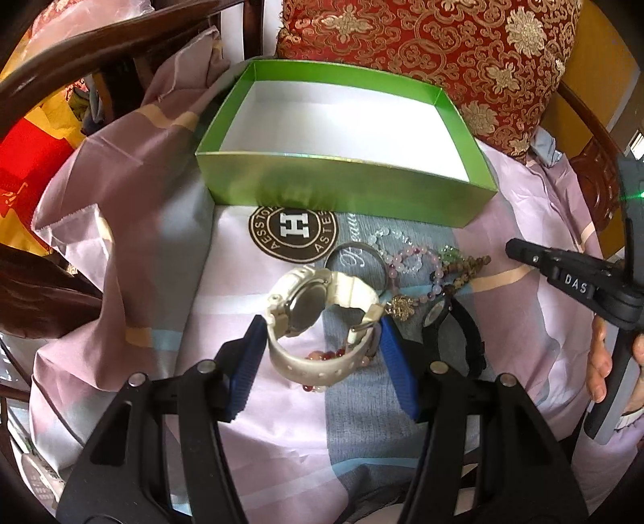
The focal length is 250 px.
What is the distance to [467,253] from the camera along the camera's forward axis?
0.768 ft

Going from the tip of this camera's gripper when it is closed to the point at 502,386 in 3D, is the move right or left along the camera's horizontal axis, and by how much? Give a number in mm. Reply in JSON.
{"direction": "right", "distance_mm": 58}

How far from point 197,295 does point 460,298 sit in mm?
239

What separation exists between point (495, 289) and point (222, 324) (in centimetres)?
26.7

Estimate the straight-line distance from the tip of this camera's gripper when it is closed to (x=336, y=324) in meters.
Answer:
0.062

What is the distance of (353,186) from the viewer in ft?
0.661

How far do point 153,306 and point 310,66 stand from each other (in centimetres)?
33.0

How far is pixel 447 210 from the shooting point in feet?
0.728

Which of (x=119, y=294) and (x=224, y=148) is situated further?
(x=224, y=148)

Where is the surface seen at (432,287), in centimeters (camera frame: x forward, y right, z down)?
(21.2, 10.3, 2.9)

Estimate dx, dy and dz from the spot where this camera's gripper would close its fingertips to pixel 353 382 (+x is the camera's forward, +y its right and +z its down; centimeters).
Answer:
(3.6, 2.4, 6.0)

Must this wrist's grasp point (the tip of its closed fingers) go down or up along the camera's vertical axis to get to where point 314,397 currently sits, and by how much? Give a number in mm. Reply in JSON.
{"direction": "down", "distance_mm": 69}

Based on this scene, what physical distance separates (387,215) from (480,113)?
254 millimetres

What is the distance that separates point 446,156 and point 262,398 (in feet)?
1.071

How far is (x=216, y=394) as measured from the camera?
63mm

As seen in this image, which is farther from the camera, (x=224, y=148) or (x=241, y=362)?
(x=224, y=148)

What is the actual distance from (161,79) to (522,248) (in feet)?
1.148

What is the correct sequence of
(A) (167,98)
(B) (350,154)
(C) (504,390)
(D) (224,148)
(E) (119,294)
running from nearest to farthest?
(C) (504,390), (E) (119,294), (A) (167,98), (D) (224,148), (B) (350,154)

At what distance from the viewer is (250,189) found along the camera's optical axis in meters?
0.208

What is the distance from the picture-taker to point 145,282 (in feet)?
0.516

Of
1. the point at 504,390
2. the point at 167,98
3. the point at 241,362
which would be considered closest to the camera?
the point at 504,390

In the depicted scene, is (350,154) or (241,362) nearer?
(241,362)

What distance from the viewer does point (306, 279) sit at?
125mm

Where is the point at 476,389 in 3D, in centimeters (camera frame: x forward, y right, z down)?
(6.1, 5.1, 4.4)

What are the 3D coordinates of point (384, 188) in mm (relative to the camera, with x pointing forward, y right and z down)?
(201, 54, -58)

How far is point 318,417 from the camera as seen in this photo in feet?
0.501

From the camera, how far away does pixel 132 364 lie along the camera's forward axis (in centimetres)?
13.1
